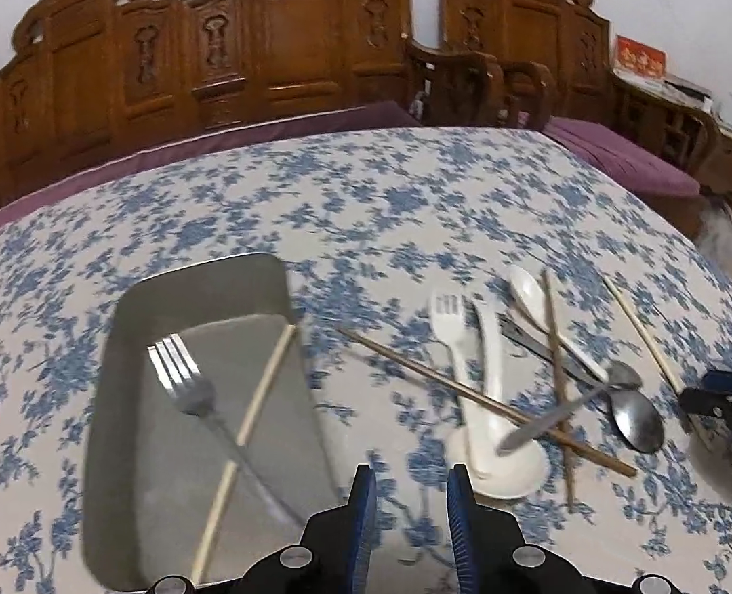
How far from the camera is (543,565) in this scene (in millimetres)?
62

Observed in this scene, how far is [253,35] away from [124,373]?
1206 millimetres

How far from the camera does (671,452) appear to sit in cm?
20.6

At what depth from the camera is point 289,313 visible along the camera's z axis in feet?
0.977

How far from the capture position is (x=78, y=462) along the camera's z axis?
213 mm

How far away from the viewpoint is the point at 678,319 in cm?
31.0

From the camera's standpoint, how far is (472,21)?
116.4 cm

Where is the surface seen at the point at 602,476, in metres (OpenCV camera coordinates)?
(0.139, 0.102, 0.199)

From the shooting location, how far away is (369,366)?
0.272 m

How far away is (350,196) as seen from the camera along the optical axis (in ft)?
1.541

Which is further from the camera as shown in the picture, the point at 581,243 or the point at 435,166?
the point at 435,166

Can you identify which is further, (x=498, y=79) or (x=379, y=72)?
(x=379, y=72)

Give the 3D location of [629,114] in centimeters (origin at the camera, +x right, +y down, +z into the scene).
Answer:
(93.5, -73.6, 122.4)

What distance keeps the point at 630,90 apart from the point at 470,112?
34.96 inches

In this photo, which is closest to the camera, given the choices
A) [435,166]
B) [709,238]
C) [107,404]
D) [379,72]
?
[107,404]

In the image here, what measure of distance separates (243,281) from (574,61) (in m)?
1.567

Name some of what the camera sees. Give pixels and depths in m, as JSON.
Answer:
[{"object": "metal tray", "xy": [109, 387], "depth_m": 0.209}, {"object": "fork", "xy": [190, 387], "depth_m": 0.253}]

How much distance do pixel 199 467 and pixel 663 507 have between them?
0.279 metres
